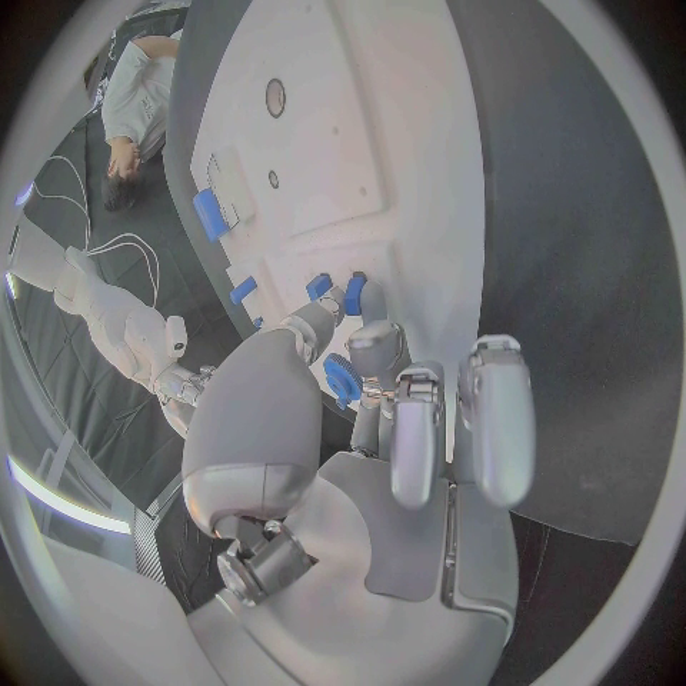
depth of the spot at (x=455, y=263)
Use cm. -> 8.9 cm.
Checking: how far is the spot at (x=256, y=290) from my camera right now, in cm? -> 26.2 cm.
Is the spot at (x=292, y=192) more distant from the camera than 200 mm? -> No.
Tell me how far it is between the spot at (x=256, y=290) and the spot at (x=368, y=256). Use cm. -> 20.5 cm.
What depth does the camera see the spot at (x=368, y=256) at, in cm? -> 11.8 cm.
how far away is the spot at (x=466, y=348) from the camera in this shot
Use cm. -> 11.1 cm.
